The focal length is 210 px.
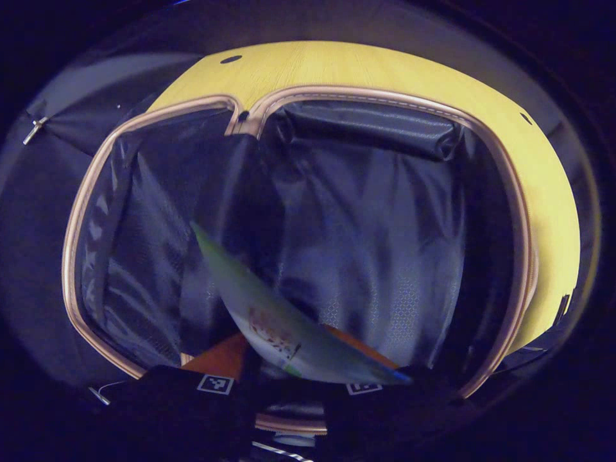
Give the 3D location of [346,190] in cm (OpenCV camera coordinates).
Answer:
(3.8, -4.5, 19.7)

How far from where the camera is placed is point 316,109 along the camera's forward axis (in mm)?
158

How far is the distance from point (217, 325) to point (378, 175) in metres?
0.206

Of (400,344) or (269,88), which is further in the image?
(269,88)

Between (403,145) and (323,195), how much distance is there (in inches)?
4.18

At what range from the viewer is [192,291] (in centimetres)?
10.9

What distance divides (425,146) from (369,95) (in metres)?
0.084

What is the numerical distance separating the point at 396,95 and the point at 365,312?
22.0 cm

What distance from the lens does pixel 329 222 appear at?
19.2 cm

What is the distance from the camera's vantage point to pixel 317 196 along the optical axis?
198 mm

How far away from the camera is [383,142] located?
181mm

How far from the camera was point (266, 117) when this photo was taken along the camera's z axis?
0.150 metres

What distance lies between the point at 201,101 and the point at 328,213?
0.624 feet

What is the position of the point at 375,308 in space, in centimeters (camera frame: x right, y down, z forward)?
(6.3, 7.9, 16.7)

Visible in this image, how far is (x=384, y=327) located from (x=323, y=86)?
0.808 feet

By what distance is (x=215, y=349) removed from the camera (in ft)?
0.308

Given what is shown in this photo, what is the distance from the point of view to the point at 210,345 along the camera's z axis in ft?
0.321

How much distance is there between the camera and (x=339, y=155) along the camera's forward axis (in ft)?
0.653

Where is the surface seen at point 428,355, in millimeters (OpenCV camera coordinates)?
(125, 138, 142)

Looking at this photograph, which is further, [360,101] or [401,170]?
[401,170]

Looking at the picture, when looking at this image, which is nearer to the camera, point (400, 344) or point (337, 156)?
point (400, 344)
